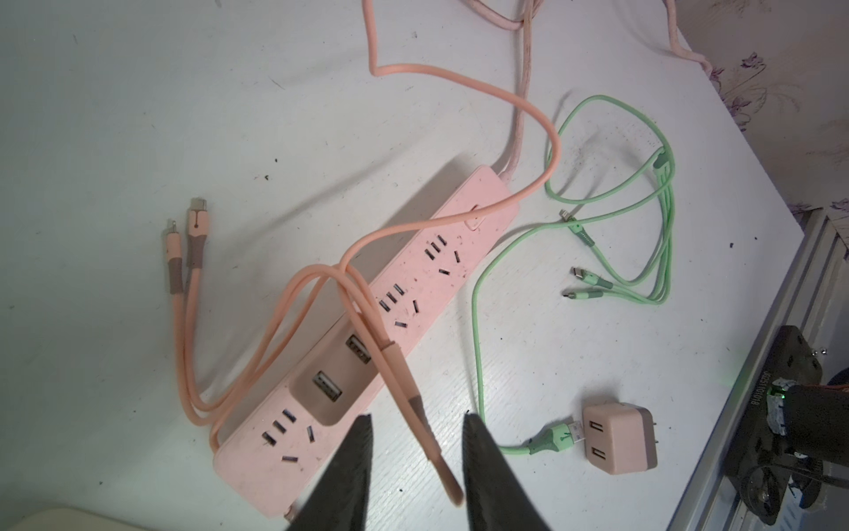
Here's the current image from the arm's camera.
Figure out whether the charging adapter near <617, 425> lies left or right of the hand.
Right.
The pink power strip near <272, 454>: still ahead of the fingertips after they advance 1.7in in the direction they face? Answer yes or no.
No.
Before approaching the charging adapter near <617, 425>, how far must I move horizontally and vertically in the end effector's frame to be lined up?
Right by 0.148m, down by 0.114m.
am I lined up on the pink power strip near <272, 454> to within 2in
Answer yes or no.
No.
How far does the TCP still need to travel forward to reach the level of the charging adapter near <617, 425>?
0.084m.
